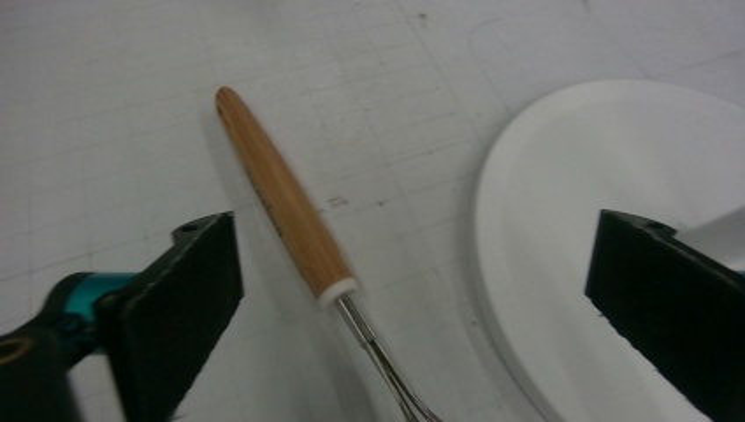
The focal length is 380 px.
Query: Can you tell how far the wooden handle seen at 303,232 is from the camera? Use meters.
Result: 0.153 m
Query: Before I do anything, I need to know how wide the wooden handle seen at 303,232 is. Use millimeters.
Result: 18 mm
